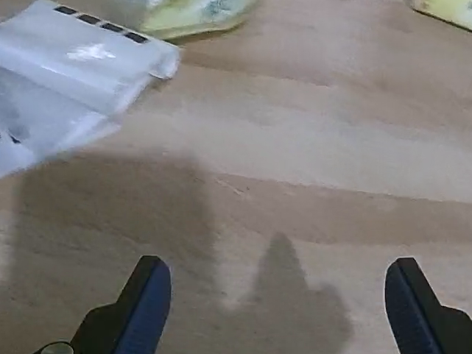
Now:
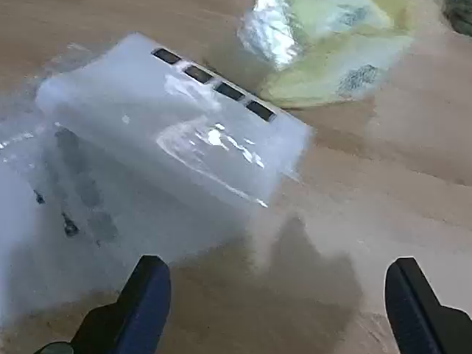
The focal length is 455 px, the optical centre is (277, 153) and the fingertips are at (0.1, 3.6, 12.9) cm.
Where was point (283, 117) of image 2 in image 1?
[154, 41]
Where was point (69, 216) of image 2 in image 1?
out of view
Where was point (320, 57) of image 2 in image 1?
out of view
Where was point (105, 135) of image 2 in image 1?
[16, 61]
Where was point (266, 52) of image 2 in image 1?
out of view
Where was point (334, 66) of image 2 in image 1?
[197, 0]
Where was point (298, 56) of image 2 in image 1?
out of view
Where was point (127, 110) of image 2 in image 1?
[32, 42]
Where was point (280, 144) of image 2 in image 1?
[148, 57]
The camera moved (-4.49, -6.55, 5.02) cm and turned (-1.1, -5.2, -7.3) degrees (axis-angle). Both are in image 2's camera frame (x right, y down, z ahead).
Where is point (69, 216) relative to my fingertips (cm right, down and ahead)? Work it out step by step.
In image 1: out of view, so can't triangulate
Depth: about 18.6 cm
Right of the camera: about -9.3 cm
Down from the camera: about 2.8 cm
Offset = (right, down, depth) - fingertips = (-9.3, 2.8, 18.6) - (0.1, 3.6, 12.9) = (-9.4, -0.8, 5.7) cm
Is that point where the fingertips would close? no
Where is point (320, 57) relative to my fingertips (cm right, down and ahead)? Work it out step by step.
In image 1: out of view, so can't triangulate
Depth: about 24.3 cm
Right of the camera = (x - centre x) * depth / focal length = (320 - 277) * 24.3 / 455 = 2.3 cm
Down from the camera = (y - centre y) * depth / focal length = (57 - 153) * 24.3 / 455 = -5.1 cm
Offset = (right, down, depth) - fingertips = (2.3, -5.1, 24.3) - (0.1, 3.6, 12.9) = (2.2, -8.7, 11.4) cm
Is that point where the fingertips would close? no
